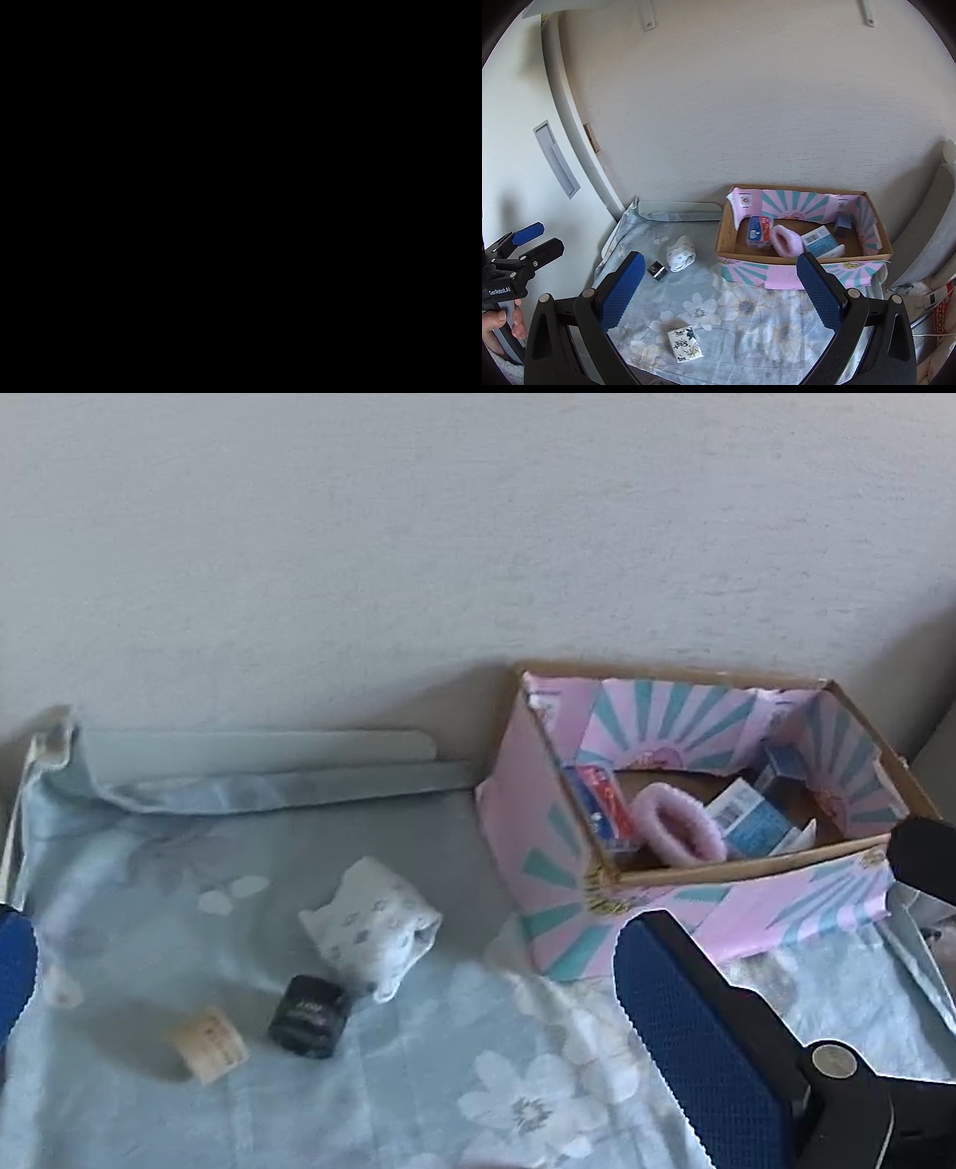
The Euclidean distance from the blue floral cloth at (326, 1152) to the small black box at (310, 1016) measures 7 cm.
The camera is separated from the blue floral cloth at (326, 1152) by 31 cm.
The depth of the point at (803, 455) minus the depth of the small black box at (310, 1016) comes out to 8 cm.
